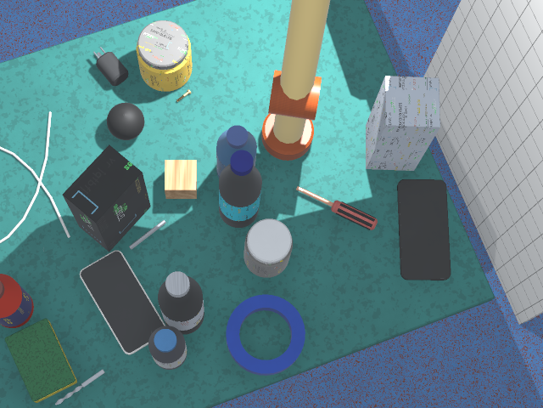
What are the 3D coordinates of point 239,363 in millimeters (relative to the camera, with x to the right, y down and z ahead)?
(-45, 227, 1449)

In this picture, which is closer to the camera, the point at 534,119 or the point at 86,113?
the point at 86,113

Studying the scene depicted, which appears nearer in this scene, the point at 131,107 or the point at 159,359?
the point at 159,359

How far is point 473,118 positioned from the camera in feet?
7.390

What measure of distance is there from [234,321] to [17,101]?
18.97 inches

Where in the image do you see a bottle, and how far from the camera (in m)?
[168, 348], 1.349 m

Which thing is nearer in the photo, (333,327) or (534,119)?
(333,327)

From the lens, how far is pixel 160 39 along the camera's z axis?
150.1 centimetres

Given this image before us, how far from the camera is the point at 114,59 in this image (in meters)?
1.560

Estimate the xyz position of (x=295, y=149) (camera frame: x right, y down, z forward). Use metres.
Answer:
(0.036, -0.083, 1.530)

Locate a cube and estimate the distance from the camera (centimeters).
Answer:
[181,178], 149.6 centimeters

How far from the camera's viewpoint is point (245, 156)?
1.316 m

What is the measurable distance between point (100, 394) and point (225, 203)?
1.075 ft

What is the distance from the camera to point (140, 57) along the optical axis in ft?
4.955

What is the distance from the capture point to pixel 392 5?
2.633 metres

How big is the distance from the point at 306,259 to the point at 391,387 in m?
0.940

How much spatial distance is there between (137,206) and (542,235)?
3.235ft

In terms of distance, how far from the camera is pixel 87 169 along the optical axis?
1362 mm

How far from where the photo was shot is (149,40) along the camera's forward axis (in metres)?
1.500
